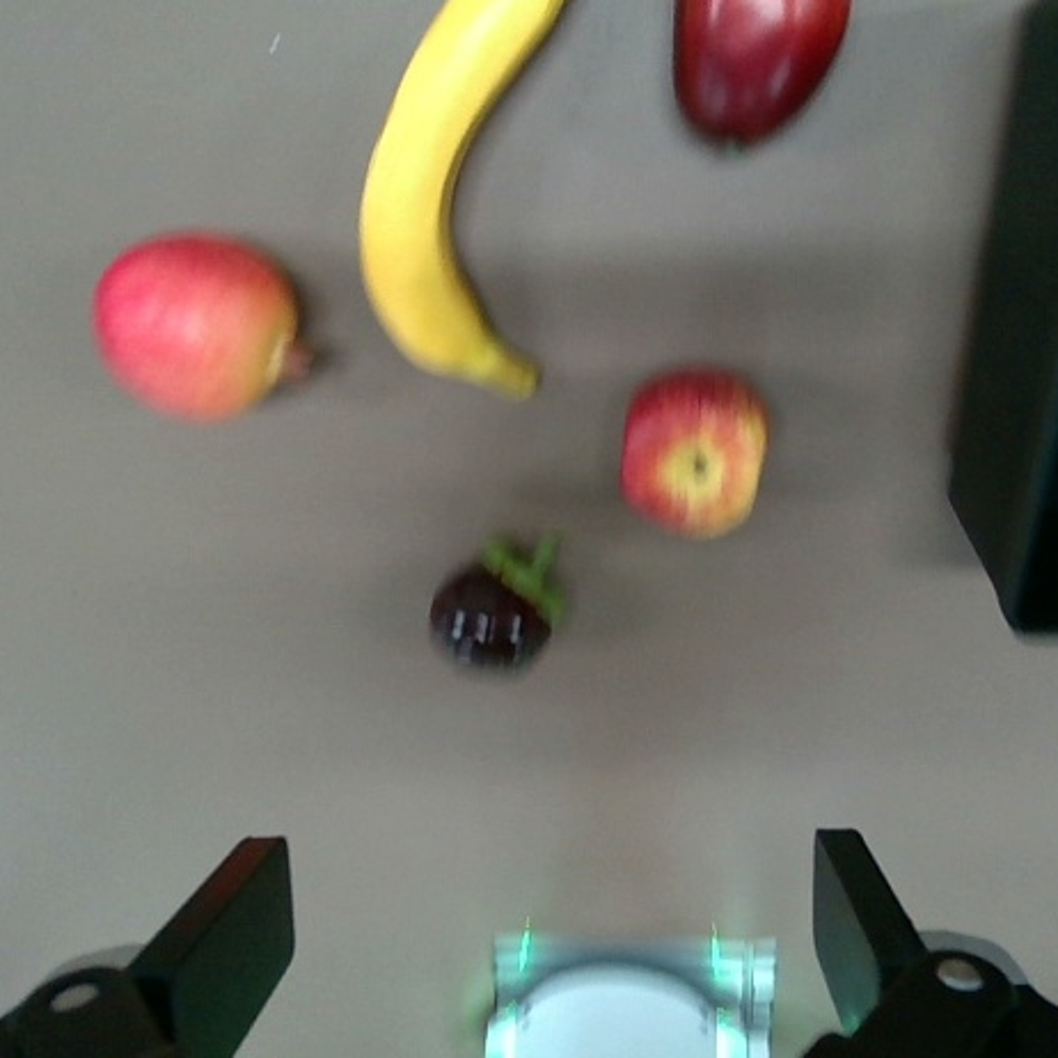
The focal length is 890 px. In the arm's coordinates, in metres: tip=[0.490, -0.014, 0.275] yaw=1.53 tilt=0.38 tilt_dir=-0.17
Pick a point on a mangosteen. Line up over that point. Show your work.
Mangosteen: at (488, 612)
Spot straight below the gripper: (622, 371)
Error right in the picture ≈ -0.064 m
Error up in the picture ≈ -0.106 m
Picture right, in the arm's axes = (cos(yaw), sin(yaw)) = (cos(1.53), sin(1.53)) = (0.041, 0.999)
Picture up, in the arm's axes = (-sin(yaw), cos(yaw)) = (-0.999, 0.041)
Move = error right × picture right + error up × picture up = -0.064 × (0.041, 0.999) + (-0.106) × (-0.999, 0.041) = (0.103, -0.068) m
Target = tip + move = (0.490, -0.014) + (0.103, -0.068) = (0.593, -0.082) m
Length of the move = √(0.103² + (-0.068)²) = 0.123 m
Lined up to begin with (within 0.02 m)? 0.123 ≥ 0.02, so no
